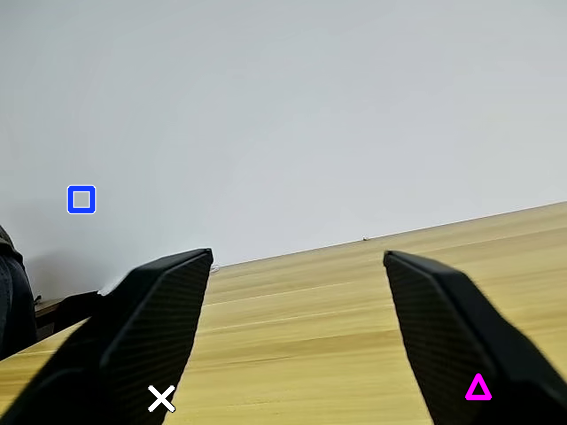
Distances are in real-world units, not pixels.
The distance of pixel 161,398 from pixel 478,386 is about 2.8 in.
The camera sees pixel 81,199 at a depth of 37.4 in.
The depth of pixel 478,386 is 2.0 in.
